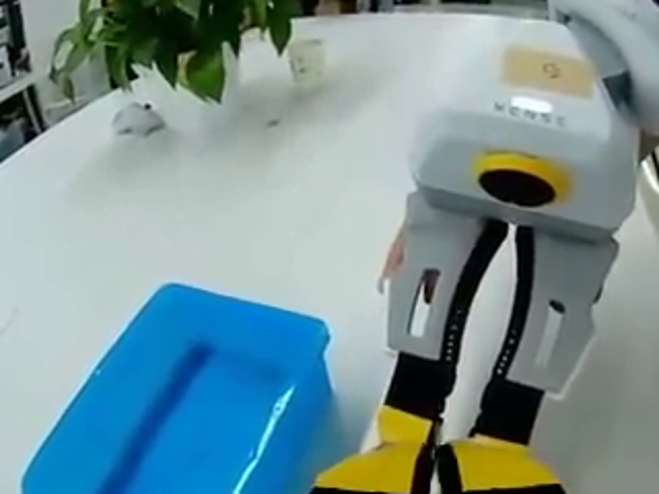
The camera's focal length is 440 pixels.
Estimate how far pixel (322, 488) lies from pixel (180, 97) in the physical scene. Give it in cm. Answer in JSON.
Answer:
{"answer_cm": 67}
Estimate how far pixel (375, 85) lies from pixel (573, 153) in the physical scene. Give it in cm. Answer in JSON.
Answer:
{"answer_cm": 68}
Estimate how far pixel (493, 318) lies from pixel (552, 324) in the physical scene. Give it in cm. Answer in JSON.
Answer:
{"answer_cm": 14}
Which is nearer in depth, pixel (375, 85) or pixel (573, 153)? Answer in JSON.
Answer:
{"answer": "pixel (573, 153)"}
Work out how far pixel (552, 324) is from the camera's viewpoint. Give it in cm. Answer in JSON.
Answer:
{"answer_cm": 14}
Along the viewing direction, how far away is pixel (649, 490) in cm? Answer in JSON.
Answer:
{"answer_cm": 16}
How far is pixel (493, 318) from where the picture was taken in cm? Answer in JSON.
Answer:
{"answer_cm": 28}
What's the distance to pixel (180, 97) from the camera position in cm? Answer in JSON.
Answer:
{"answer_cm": 64}
